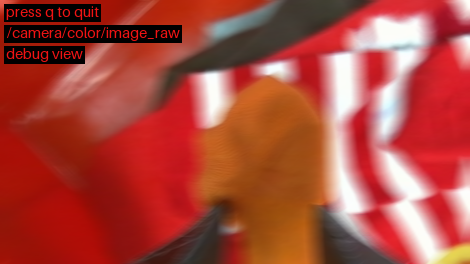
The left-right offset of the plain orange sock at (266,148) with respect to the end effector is 1mm to the left.
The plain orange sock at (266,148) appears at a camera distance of 139mm.
